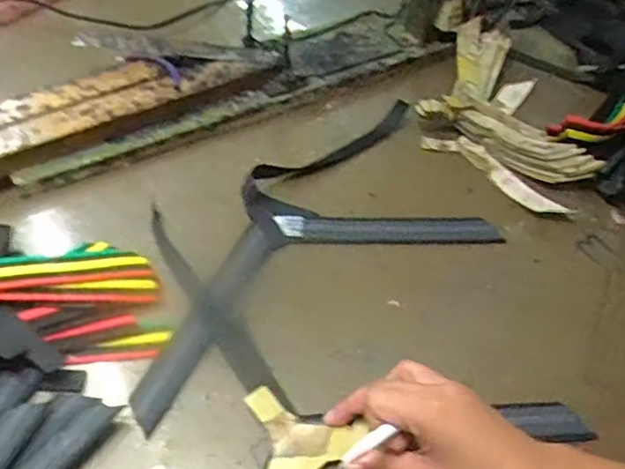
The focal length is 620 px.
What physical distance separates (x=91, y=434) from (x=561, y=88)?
61.6 centimetres

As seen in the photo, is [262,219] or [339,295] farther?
[262,219]

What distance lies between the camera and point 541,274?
535mm

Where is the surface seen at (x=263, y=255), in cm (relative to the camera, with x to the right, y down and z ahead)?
(-4.2, 1.8, 53.2)

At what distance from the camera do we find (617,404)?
0.466 m

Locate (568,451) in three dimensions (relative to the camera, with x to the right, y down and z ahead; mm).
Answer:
(155, 132, 375)

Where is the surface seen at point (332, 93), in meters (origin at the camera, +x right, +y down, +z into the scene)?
(0.022, -0.155, 0.682)

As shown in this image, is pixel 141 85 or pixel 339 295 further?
pixel 141 85

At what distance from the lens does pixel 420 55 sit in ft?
2.474

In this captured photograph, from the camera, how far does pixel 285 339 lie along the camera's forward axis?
479 mm

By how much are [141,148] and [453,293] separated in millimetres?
322

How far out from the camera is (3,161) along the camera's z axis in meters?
0.550

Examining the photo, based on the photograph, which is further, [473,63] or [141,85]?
[473,63]

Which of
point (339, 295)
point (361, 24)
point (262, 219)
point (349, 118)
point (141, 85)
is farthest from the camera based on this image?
point (361, 24)

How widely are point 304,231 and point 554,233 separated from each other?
0.755ft

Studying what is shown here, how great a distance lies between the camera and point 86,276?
0.480m

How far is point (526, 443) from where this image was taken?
373 mm

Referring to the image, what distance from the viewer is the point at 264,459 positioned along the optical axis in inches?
16.41

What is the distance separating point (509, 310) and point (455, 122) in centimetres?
21.8

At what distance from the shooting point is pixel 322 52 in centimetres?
70.9

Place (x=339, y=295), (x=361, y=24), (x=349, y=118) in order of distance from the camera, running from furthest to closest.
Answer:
(x=361, y=24) > (x=349, y=118) > (x=339, y=295)

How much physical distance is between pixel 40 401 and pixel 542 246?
16.89 inches

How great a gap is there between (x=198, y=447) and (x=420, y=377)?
15.7cm
